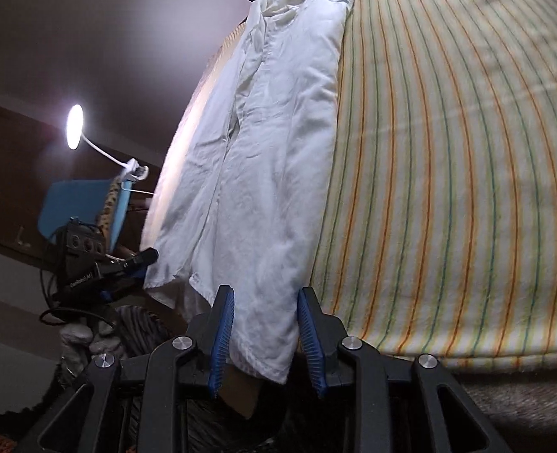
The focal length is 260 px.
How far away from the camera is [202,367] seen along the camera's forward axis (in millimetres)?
66

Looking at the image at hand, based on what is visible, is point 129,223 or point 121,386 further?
point 129,223

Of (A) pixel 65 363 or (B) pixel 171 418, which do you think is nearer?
(B) pixel 171 418

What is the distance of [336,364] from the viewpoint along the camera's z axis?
0.069 meters

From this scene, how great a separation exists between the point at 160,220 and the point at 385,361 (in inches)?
16.92

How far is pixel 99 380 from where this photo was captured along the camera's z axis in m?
0.051

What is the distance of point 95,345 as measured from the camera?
0.198m

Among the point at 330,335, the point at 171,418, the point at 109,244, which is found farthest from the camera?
the point at 109,244

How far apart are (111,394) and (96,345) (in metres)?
0.221

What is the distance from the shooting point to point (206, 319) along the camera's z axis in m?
0.091

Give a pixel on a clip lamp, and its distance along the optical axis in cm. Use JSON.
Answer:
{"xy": [75, 127], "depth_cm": 42.7}

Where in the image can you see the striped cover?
(448, 174)

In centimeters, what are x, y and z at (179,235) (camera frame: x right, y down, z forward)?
(-9.8, 0.9, 24.3)

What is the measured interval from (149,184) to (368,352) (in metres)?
1.798

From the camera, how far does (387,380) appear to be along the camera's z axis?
0.058 m

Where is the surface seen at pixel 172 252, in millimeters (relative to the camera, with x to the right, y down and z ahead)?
(-104, 26, 238)

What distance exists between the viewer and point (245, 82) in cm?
24.0

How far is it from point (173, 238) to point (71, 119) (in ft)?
1.565

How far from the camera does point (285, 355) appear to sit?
4.70 inches
